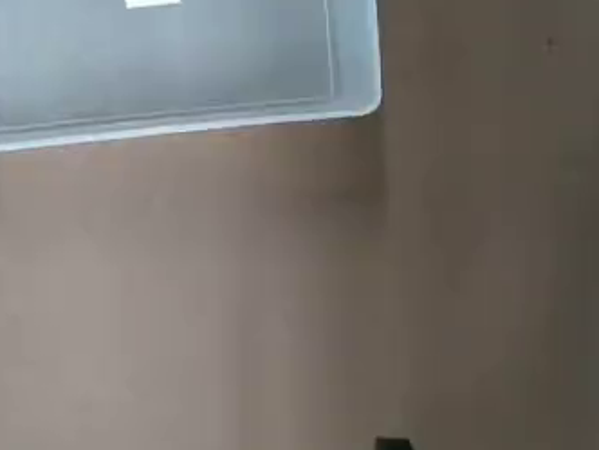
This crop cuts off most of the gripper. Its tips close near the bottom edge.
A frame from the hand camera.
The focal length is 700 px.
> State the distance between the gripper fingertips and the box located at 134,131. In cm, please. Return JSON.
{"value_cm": 36.3}
